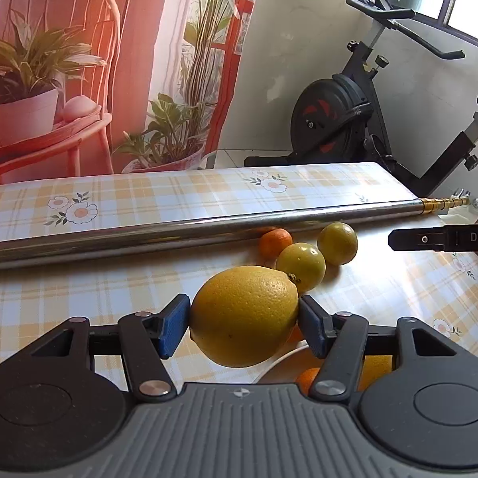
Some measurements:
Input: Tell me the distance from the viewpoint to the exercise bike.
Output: approx. 111.6 centimeters
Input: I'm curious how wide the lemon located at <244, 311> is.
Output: approx. 4.9 centimeters
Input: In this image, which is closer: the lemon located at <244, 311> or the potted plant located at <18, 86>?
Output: the lemon
